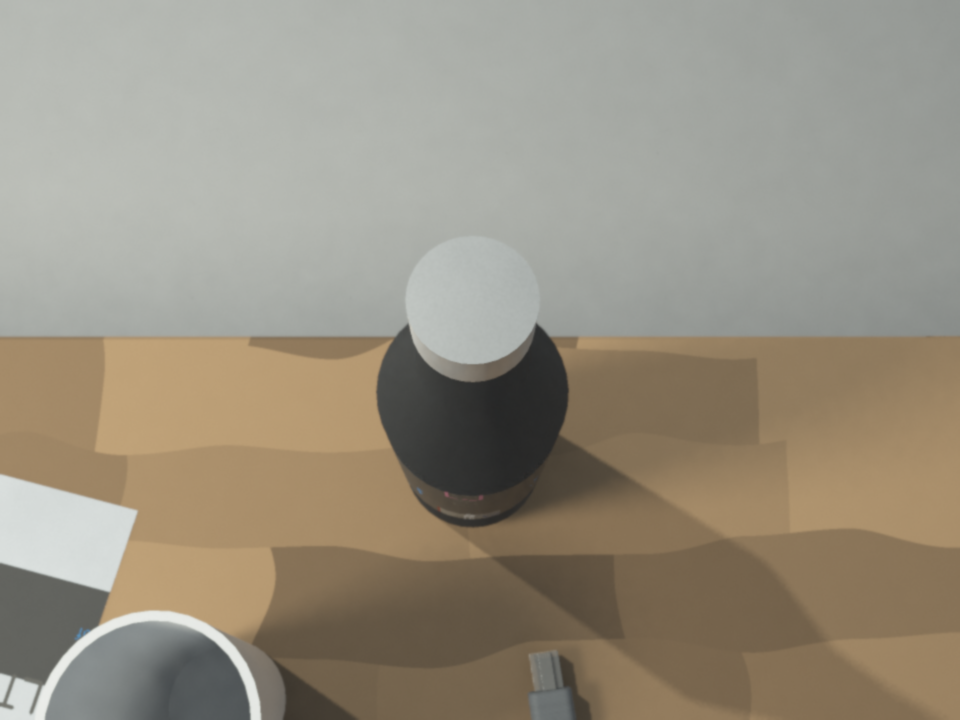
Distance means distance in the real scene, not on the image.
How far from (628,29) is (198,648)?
3.432 ft

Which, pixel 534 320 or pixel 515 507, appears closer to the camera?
pixel 534 320

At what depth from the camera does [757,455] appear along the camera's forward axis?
1.487 feet

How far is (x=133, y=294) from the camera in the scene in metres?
1.18

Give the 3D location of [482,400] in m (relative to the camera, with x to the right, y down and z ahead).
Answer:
(0.001, 0.010, 0.261)

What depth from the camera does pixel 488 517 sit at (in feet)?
1.34

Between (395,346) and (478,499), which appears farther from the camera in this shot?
(478,499)

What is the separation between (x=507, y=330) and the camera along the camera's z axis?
0.23 metres

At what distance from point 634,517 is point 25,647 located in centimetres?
26.4

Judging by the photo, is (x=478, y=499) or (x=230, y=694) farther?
(x=230, y=694)

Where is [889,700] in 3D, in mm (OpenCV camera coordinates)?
(171, 142, 428)

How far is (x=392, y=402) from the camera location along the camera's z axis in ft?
0.99

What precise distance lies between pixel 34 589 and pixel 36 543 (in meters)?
0.02

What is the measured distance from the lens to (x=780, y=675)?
0.43 metres

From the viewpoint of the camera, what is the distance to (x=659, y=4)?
4.189 feet

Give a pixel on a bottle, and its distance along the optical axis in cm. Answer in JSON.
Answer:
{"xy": [472, 383], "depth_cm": 24.5}

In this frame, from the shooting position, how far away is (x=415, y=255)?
119.2 centimetres

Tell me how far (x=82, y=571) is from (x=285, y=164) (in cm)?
84.8
